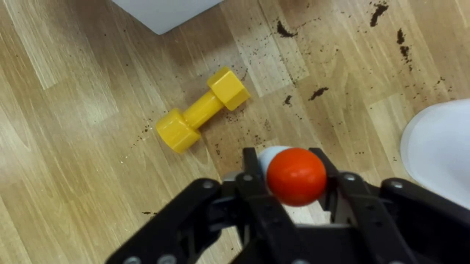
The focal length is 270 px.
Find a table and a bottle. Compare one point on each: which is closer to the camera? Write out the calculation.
Table: pixel (91, 183), depth ≈ 22.8 cm
Bottle: pixel (296, 177), depth ≈ 13.2 cm
Comparison: 13.2 < 22.8
Answer: bottle
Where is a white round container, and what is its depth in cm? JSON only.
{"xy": [440, 147], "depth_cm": 15.5}
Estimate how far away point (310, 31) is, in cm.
20.0
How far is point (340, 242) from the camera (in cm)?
8.8
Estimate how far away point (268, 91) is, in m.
0.21
